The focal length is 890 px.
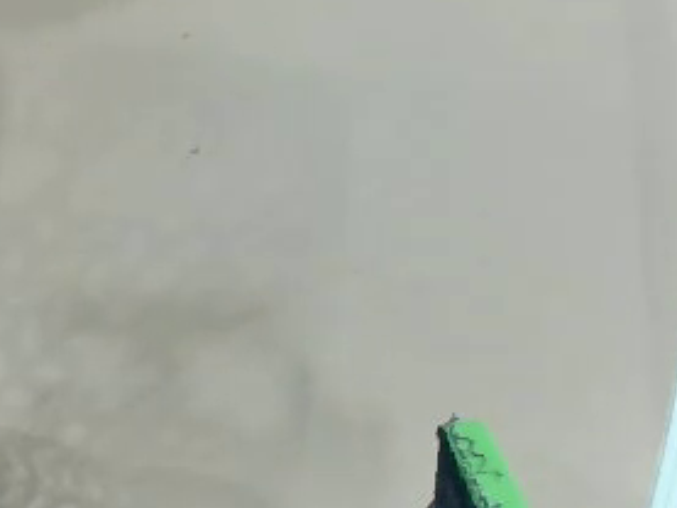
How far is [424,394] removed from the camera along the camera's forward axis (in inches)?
13.50

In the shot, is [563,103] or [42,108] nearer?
[42,108]

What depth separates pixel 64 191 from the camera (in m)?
0.320

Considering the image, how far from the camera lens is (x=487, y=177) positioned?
33.9 centimetres

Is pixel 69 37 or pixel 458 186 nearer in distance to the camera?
pixel 69 37

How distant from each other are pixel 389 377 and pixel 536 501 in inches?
3.33

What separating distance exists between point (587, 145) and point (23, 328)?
23.2 centimetres

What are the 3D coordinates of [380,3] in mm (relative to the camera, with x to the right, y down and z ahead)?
(17, -95, 328)

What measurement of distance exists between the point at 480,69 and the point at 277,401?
14.9 cm

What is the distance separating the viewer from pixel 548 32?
0.337 metres

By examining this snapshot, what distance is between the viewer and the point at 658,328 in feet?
1.158

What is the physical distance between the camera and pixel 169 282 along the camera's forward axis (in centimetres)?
32.8

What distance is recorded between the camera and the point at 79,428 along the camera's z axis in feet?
1.077

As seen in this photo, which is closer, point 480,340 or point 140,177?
point 140,177

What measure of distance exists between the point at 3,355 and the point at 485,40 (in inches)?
8.77

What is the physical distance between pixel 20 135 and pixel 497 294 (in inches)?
7.60

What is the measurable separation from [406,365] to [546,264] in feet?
0.221

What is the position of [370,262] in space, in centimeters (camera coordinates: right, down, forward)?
(1.2, 0.3, 33.6)

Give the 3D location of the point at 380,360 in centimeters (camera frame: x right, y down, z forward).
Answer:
(1.6, 4.1, 34.0)

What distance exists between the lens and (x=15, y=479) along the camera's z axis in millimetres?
327

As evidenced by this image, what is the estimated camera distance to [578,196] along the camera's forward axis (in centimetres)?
34.4
